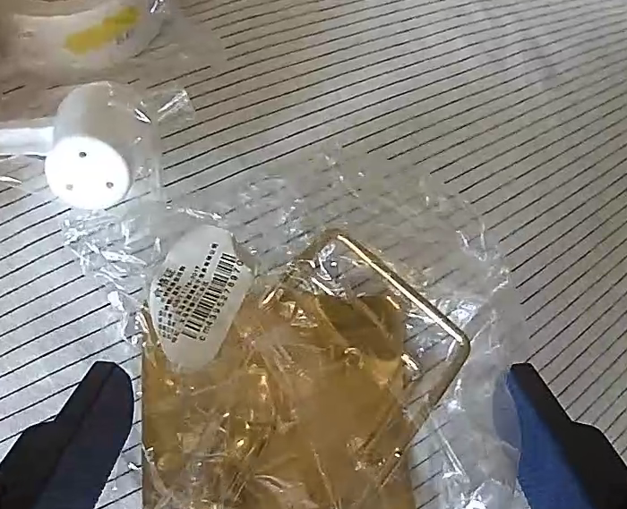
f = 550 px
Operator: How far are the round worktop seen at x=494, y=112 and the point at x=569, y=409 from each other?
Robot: ~10.5 centimetres
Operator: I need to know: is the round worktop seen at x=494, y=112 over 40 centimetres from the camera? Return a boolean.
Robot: False
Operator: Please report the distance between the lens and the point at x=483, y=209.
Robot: ~16.8 centimetres
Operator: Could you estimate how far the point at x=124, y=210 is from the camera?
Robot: ~14.5 centimetres
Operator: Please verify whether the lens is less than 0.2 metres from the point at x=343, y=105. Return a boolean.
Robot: True
